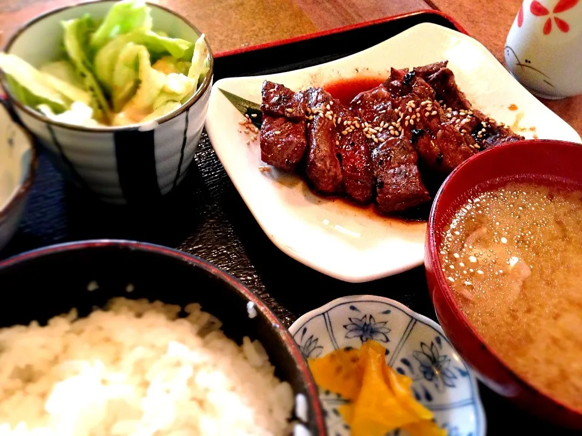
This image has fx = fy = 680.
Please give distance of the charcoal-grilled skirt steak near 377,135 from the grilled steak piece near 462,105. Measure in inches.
2.3 inches.
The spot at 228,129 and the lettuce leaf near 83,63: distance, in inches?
3.2 inches.
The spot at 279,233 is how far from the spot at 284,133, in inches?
2.4 inches.
